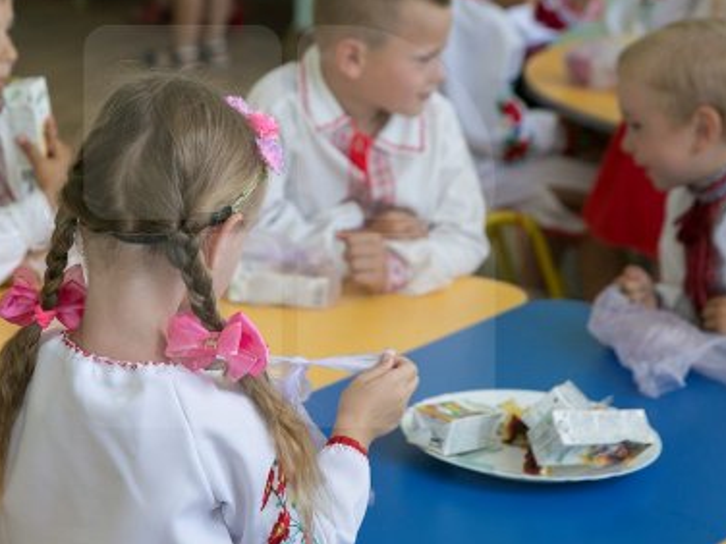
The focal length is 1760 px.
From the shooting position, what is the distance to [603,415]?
1996mm

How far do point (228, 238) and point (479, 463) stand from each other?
0.47 metres

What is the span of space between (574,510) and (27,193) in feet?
3.79

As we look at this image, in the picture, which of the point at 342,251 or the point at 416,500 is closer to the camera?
the point at 416,500

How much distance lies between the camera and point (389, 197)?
8.96ft

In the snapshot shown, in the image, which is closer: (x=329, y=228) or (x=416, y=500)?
(x=416, y=500)

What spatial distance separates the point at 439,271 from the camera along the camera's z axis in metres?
2.53

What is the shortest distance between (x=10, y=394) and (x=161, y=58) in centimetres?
417

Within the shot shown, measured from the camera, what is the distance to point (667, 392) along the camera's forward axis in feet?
7.28

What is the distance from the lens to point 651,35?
2510 millimetres

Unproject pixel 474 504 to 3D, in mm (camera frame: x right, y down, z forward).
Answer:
(117, 247, 1877)

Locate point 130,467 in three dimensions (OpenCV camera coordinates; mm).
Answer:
(-207, 174, 1561)

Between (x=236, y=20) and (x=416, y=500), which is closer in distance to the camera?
(x=416, y=500)

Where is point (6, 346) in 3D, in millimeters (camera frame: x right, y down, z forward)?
(-339, 71, 1662)

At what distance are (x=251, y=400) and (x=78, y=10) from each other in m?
5.83

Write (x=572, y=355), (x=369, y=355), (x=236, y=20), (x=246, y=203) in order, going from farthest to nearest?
(x=236, y=20) → (x=572, y=355) → (x=369, y=355) → (x=246, y=203)

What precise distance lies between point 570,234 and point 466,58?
1.53ft

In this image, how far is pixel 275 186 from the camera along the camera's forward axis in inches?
102

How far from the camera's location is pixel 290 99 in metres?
2.74

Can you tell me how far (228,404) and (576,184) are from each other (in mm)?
2435

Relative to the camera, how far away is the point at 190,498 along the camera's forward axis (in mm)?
1569

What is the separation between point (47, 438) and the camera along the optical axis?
160 cm

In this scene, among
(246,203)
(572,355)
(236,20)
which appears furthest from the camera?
(236,20)
